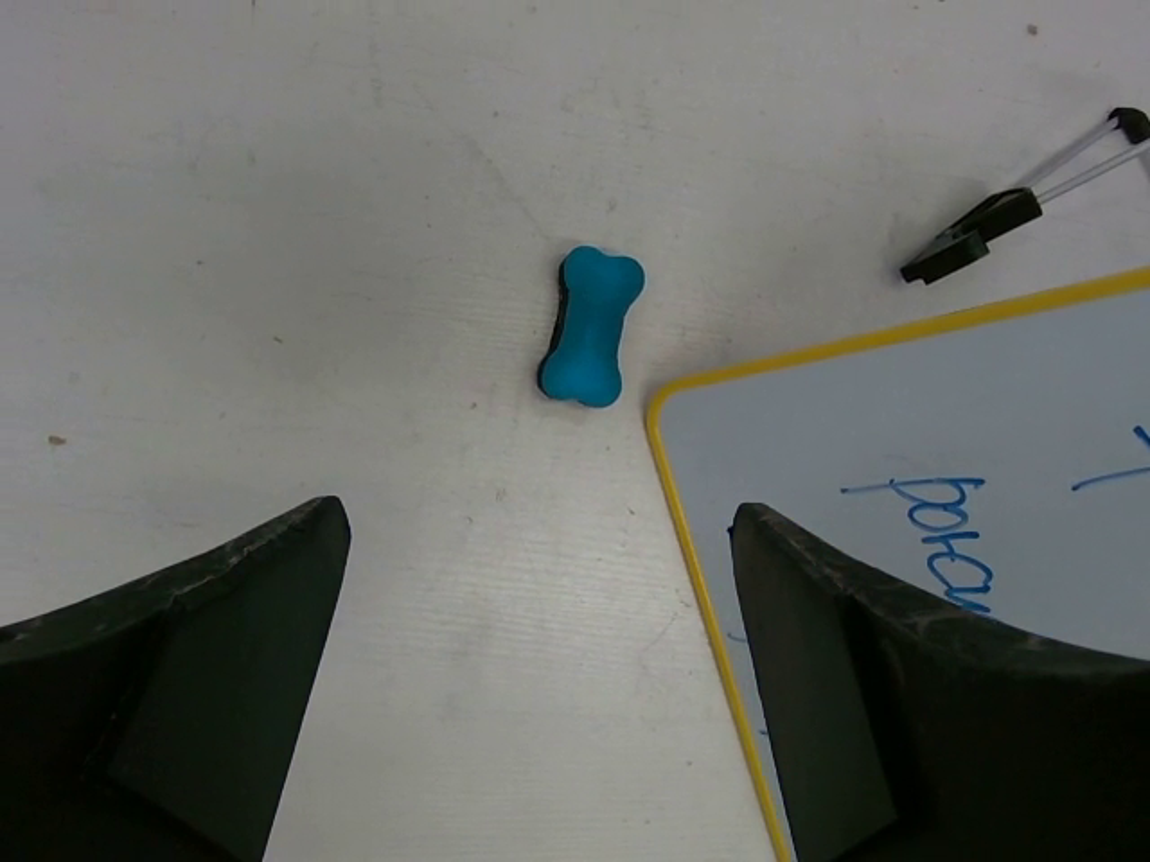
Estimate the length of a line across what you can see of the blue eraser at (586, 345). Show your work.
Actual span: about 6.8 cm
Edges: (575, 399), (606, 255)
Span in pixels = sqrt((606 - 575)^2 + (399 - 255)^2) = 147 px
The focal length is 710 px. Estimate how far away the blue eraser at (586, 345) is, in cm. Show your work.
Distance from the camera = focal length * actual span / span in pixels = 710 * 6.8 / 147 = 32.8 cm
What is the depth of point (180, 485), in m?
0.32
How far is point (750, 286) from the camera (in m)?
0.36
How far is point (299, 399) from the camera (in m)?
0.33
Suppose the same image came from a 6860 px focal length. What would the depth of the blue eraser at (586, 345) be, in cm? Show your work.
Distance from the camera = focal length * actual span / span in pixels = 6860 * 6.8 / 147 = 317.3 cm
